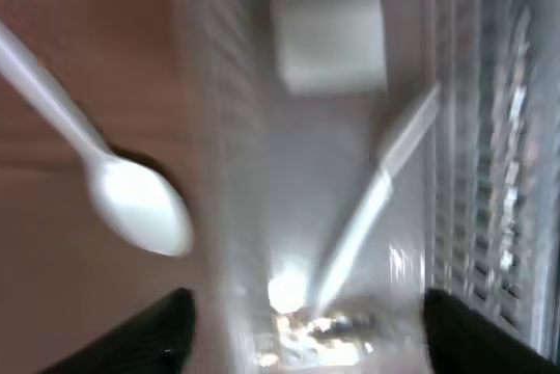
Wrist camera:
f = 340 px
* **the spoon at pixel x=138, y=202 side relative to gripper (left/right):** left
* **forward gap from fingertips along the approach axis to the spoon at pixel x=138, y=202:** 101 mm
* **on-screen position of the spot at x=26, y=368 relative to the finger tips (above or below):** below
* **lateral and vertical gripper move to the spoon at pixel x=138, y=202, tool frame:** 96 mm left; 22 mm down
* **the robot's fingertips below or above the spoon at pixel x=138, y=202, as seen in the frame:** below
